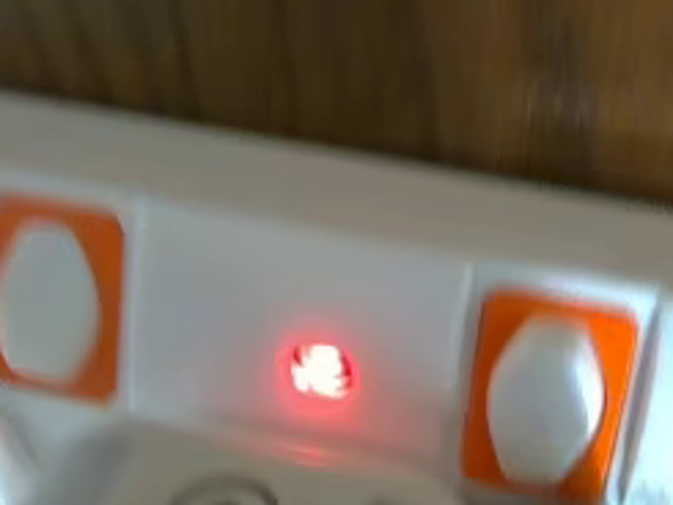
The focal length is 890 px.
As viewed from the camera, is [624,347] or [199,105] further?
[199,105]

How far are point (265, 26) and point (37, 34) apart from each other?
3.0 cm

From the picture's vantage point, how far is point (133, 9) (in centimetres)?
11.1

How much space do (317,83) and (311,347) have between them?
0.031 metres

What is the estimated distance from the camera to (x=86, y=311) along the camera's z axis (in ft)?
0.339

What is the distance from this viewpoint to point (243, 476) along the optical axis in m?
0.083

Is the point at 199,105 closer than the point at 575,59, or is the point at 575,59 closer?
the point at 575,59

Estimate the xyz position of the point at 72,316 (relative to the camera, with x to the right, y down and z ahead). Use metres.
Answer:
(-0.027, 0.007, 0.104)

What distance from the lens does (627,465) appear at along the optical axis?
8.8cm

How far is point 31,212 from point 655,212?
6.7cm

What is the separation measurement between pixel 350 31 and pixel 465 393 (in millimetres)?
42

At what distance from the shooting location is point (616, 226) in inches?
3.63

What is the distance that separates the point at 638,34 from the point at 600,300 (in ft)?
0.094

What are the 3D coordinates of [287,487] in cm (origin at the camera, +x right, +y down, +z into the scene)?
(-0.4, 2.1, 8.2)

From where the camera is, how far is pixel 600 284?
0.085 metres

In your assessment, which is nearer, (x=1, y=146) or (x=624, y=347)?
(x=624, y=347)

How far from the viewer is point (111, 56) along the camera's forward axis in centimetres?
11.6

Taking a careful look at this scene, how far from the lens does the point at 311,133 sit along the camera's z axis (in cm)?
11.0

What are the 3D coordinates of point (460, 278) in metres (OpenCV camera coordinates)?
(0.013, 0.003, 0.089)

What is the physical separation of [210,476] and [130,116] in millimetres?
50

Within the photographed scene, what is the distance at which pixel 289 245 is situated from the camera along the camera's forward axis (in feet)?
0.310
